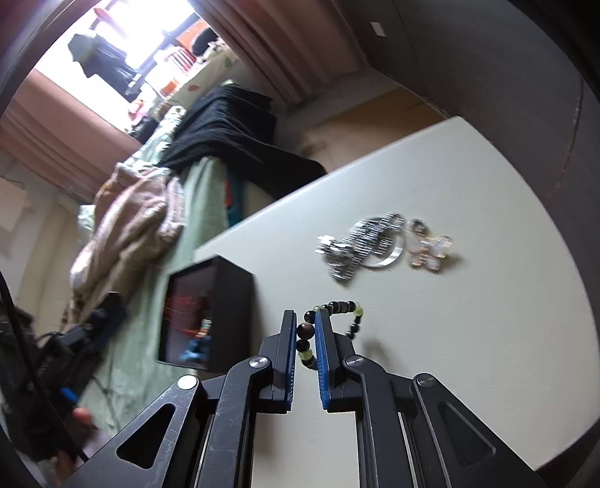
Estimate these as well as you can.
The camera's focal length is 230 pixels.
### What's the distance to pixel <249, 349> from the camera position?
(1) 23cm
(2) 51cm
(1)

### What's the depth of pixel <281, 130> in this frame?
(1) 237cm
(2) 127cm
(2)

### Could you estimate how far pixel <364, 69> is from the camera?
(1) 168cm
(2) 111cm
(2)

